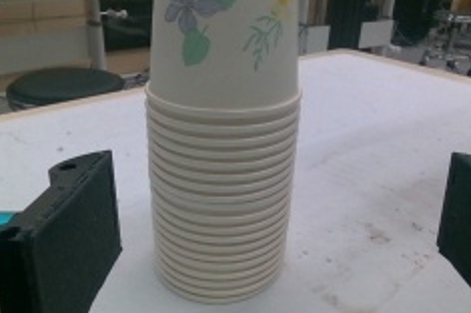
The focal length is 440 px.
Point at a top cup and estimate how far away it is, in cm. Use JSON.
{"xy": [223, 17], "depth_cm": 16.0}
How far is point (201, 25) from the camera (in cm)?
16.2
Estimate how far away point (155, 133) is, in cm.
19.3
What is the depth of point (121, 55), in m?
2.710
